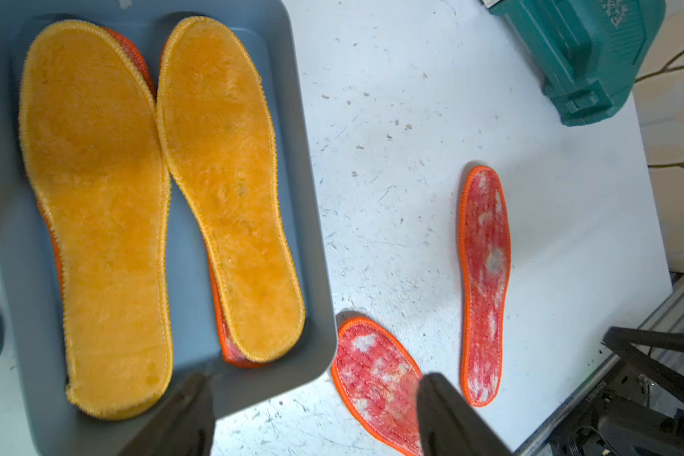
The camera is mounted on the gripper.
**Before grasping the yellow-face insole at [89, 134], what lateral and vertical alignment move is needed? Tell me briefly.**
The offset is 14.3 cm to the left and 4.2 cm up.

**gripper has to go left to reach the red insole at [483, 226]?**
no

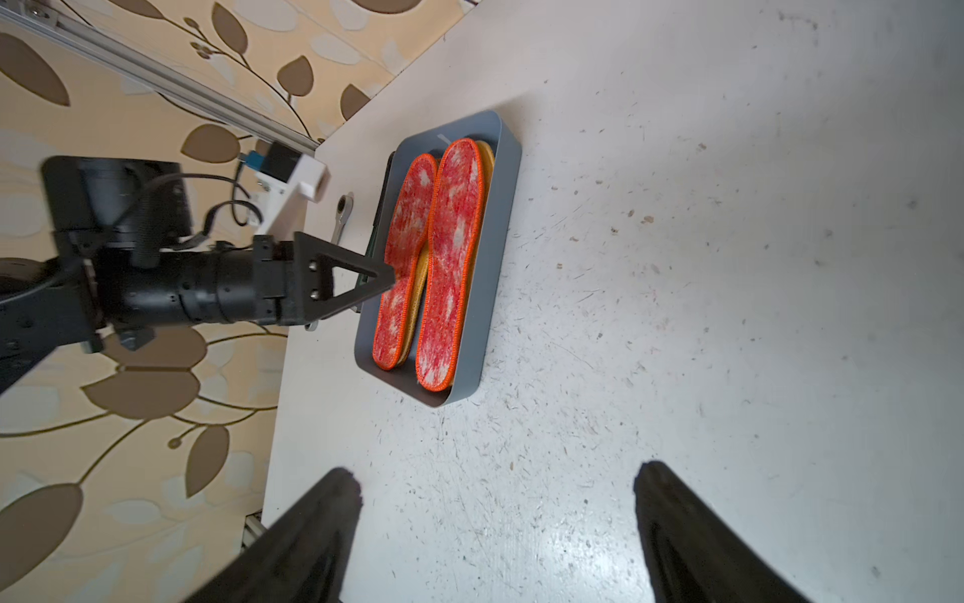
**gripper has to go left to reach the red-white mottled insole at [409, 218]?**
yes

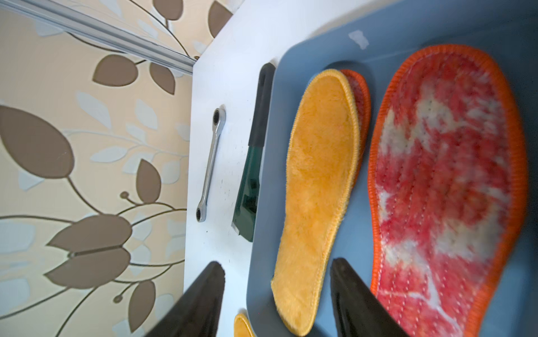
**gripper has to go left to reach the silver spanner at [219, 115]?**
yes

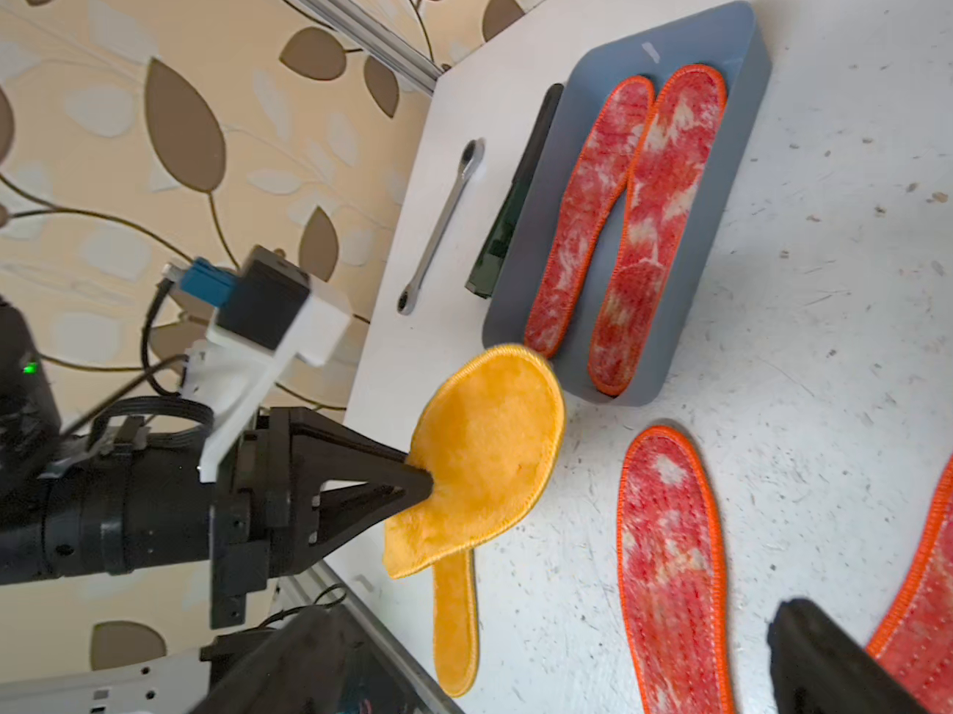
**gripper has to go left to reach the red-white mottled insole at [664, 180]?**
no

